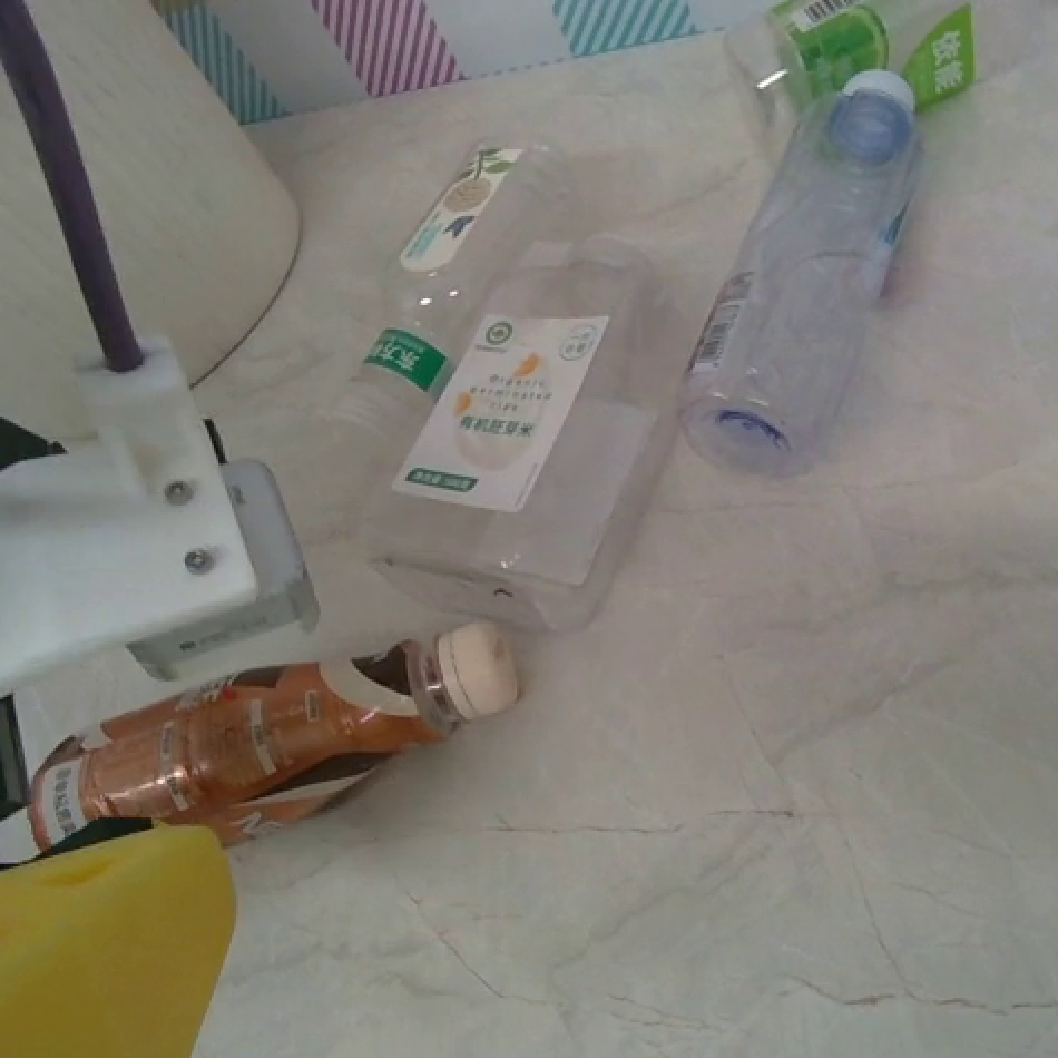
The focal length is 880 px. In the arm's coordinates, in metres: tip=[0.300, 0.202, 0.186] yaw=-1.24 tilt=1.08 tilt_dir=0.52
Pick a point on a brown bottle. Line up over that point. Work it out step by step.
Brown bottle: at (261, 747)
Going straight down, the gripper lands at: (883, 1018)
Gap right in the image ≈ -0.184 m
Gap up in the image ≈ 0.081 m
Image right, in the arm's axes = (cos(yaw), sin(yaw)) = (cos(-1.24), sin(-1.24)) = (0.325, -0.946)
Image up, in the arm's axes = (-sin(yaw), cos(yaw)) = (0.946, 0.325)
Move = gap right * image right + gap up * image up = -0.184 * (0.325, -0.946) + 0.081 * (0.946, 0.325) = (0.017, 0.200) m
Target = tip + move = (0.300, 0.202) + (0.017, 0.200) = (0.317, 0.402) m
Distance to move = sqrt(0.017^2 + 0.200^2) = 0.201 m
Lined up to begin with (within 0.02 m)? 0.201 >= 0.02, so no
